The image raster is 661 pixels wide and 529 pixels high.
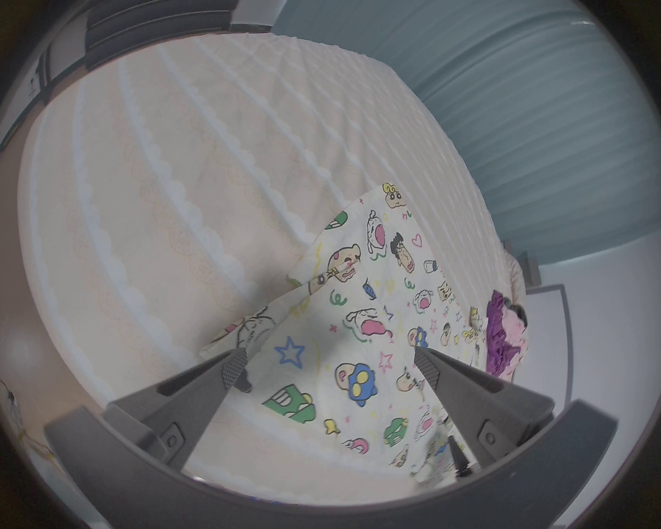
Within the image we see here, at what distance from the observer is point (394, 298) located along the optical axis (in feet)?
0.748

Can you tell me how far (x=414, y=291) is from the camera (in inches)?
10.11

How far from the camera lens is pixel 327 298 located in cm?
16.7

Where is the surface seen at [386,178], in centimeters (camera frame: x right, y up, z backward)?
(9.7, 14.8, -28.1)

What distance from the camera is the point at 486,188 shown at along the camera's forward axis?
1027 millimetres

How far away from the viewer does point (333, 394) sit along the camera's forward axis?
14.7cm

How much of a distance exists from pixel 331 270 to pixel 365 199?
0.406ft

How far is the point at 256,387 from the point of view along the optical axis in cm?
11.7

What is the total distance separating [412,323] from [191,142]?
1.151 ft

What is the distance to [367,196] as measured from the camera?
0.795ft

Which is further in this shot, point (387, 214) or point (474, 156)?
point (474, 156)

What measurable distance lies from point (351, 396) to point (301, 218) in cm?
19.0

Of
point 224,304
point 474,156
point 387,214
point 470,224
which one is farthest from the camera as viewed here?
point 474,156

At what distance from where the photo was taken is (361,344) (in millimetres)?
174

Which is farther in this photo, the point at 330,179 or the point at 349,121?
the point at 349,121

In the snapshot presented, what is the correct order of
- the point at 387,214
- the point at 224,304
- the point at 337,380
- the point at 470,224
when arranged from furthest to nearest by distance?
the point at 470,224 → the point at 387,214 → the point at 337,380 → the point at 224,304

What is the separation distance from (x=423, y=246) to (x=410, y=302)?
11.2cm

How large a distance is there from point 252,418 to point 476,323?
19.85 inches

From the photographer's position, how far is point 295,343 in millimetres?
141

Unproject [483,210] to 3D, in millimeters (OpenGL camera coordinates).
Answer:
(829, 296, -760)

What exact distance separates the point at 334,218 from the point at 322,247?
4.5cm

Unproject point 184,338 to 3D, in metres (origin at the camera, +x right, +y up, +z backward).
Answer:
(-0.109, -0.055, -0.105)

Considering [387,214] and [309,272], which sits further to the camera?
[387,214]
